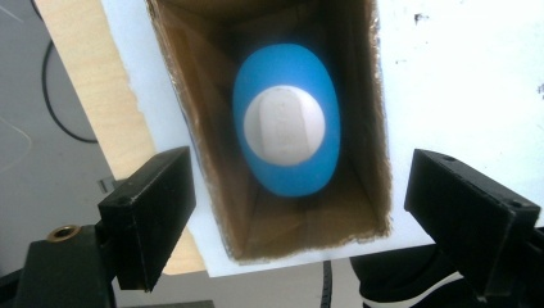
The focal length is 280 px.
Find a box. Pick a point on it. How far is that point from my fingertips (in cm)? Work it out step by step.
Where the fingertips would meet: pixel (297, 170), depth ≈ 11.2 cm
Box: pixel (211, 32), depth ≈ 20.3 cm
Forward = object depth - fingertip depth = 20.3 - 11.2 = 9.1 cm
Right of the fingertips ≈ -5.4 cm
Down from the fingertips ≈ -9.5 cm
Total distance = √(forward² + right² + down²) = √(9.1² + (-5.4)² + (-9.5)²) = 14.2 cm
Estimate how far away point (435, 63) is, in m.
0.271
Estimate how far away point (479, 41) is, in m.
0.262
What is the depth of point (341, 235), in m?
0.164
